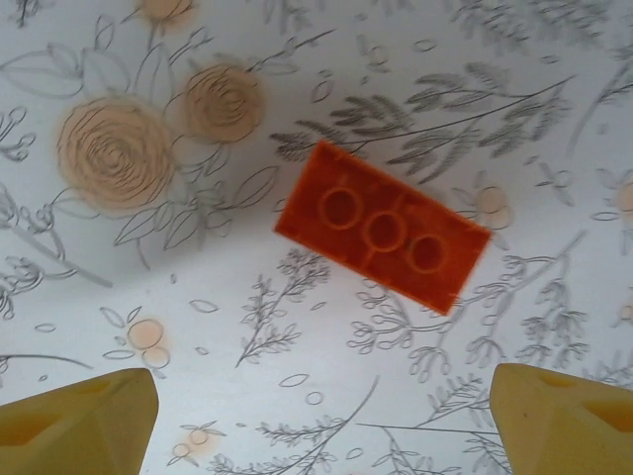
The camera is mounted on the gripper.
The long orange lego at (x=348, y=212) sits 5 cm from the gripper's fingertips.
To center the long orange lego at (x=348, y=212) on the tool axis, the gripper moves 1 cm right and 3 cm up.
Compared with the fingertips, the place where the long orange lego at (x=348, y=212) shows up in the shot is higher.
